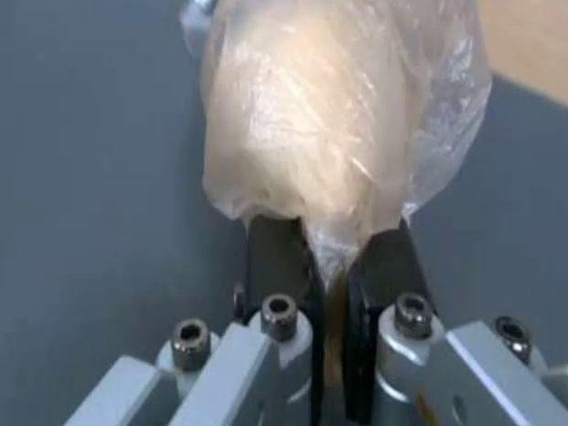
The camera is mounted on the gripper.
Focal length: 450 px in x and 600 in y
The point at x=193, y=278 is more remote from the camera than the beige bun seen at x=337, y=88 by 26 millimetres.
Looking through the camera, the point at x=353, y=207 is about 107 millimetres away.
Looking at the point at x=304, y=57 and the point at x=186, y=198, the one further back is the point at x=186, y=198.
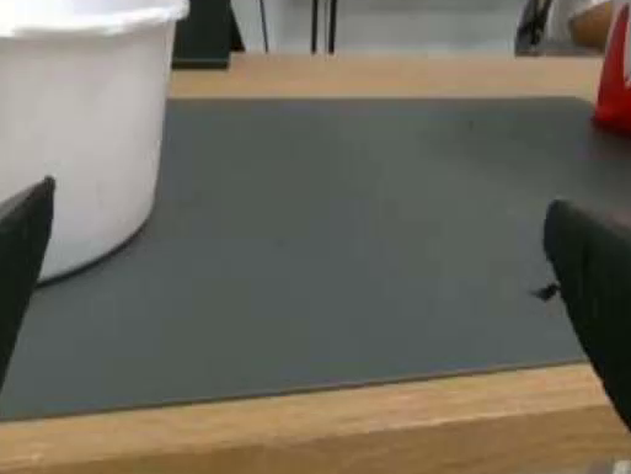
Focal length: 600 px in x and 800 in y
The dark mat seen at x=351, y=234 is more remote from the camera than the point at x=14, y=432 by 146 millimetres.
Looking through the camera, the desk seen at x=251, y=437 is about 211 millimetres away.
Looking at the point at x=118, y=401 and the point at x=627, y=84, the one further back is the point at x=627, y=84.
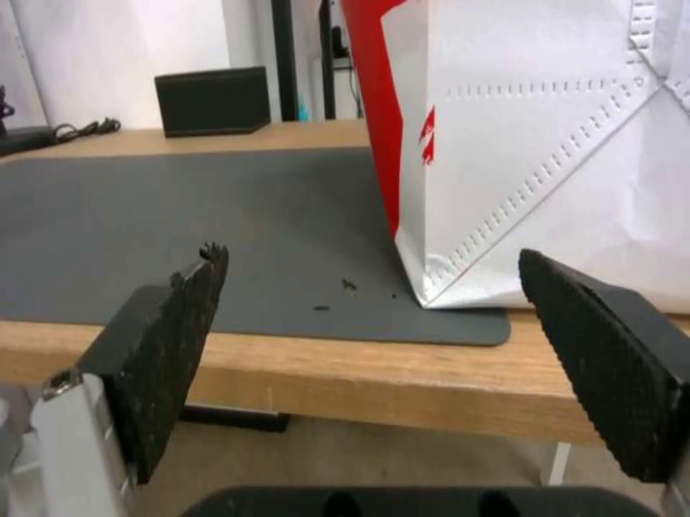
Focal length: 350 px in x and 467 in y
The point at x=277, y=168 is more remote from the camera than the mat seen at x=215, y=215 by 127 millimetres.
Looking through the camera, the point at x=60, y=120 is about 912 millimetres away.
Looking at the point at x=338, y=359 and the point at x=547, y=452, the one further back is the point at x=547, y=452.
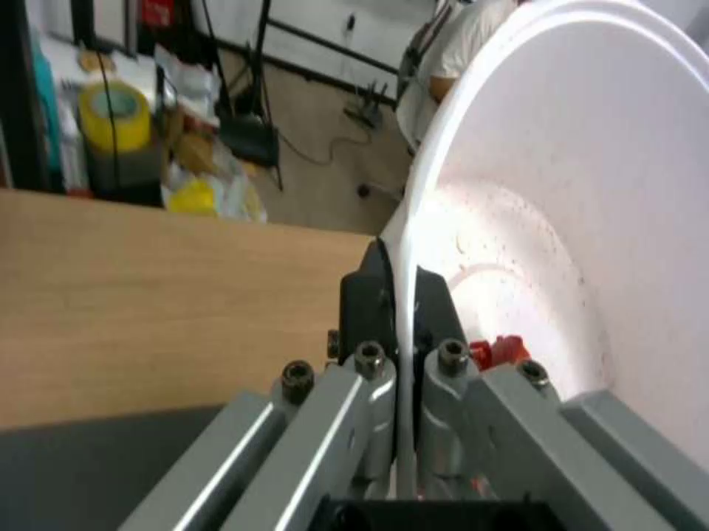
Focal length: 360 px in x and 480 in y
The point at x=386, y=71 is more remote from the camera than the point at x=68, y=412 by 2381 millimetres.
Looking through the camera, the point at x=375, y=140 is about 2631 millimetres away.
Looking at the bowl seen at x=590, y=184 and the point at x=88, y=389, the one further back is the point at x=88, y=389.
